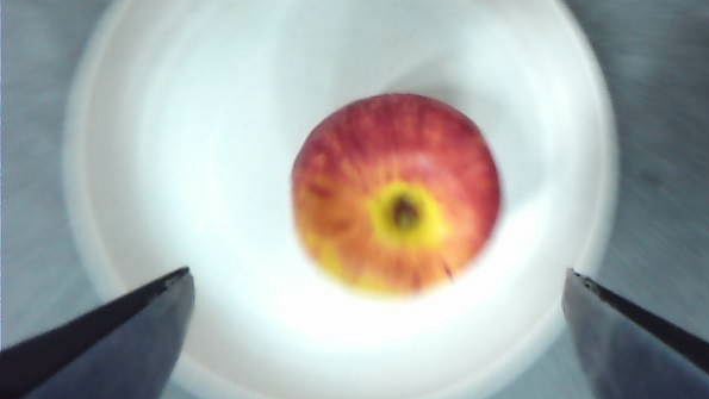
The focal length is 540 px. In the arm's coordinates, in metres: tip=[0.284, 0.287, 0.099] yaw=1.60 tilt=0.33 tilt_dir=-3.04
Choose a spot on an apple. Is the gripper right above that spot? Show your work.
Apple: at (396, 186)
Spot straight below the gripper: (391, 262)
Gap right in the image ~ 0.001 m
Gap up in the image ~ 0.024 m
Image right, in the arm's axes = (cos(yaw), sin(yaw)) = (cos(1.60), sin(1.60)) = (-0.029, 1.000)
Image up, in the arm's axes = (-sin(yaw), cos(yaw)) = (-1.000, -0.029)
Move = gap right * image right + gap up * image up = 0.001 * (-0.029, 1.000) + 0.024 * (-1.000, -0.029) = (-0.024, 0.000) m
New position = tip + move = (0.284, 0.287) + (-0.024, 0.000) = (0.260, 0.287) m
Distance to move = sqrt((-0.024)**2 + 0.000**2) = 0.024 m
Lined up (within 0.02 m)? 0.024 >= 0.02, so no
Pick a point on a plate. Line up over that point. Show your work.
Plate: at (294, 7)
Spot straight below the gripper: (391, 262)
Gap right in the image ~ -0.039 m
Gap up in the image ~ 0.089 m
Image right, in the arm's axes = (cos(yaw), sin(yaw)) = (cos(1.60), sin(1.60)) = (-0.029, 1.000)
Image up, in the arm's axes = (-sin(yaw), cos(yaw)) = (-1.000, -0.029)
Move = gap right * image right + gap up * image up = -0.039 * (-0.029, 1.000) + 0.089 * (-1.000, -0.029) = (-0.088, -0.042) m
New position = tip + move = (0.284, 0.287) + (-0.088, -0.042) = (0.196, 0.245) m
Distance to move = sqrt((-0.088)**2 + (-0.042)**2) = 0.098 m
Already lined up (within 0.02 m)? 0.098 >= 0.02, so no
